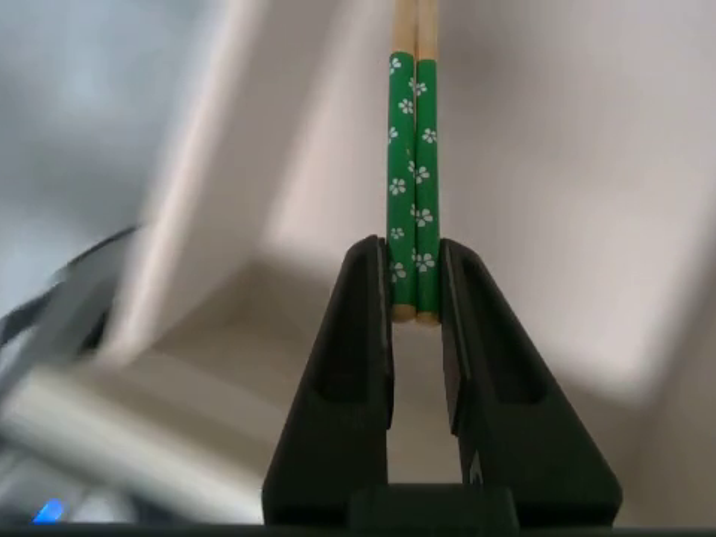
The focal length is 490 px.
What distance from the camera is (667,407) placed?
12.66 inches

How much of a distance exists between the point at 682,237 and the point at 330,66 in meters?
0.293

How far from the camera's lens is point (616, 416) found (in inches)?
14.27

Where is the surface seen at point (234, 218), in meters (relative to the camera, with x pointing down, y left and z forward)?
(-0.037, 0.090, 0.363)

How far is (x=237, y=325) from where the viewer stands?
39.1 cm

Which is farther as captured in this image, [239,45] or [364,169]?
[364,169]

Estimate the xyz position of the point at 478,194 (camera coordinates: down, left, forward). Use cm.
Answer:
(-5.7, -9.3, 37.5)

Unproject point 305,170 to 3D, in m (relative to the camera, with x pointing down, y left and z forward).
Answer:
(-0.079, 0.042, 0.396)

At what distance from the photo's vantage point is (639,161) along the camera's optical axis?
1.139 feet

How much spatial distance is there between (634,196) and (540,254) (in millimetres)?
78

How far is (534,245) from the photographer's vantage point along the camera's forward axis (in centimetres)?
37.1

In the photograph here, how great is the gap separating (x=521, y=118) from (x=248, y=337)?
0.866ft

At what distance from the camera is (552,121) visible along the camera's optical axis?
35.6 centimetres

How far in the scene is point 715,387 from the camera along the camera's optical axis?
28.0cm

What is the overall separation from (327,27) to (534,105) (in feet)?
0.547

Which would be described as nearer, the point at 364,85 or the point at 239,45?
the point at 239,45

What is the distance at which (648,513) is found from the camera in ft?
0.970

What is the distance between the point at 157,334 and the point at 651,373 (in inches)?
13.66

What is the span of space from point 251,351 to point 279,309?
5.8cm

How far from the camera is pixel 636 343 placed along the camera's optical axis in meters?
0.360
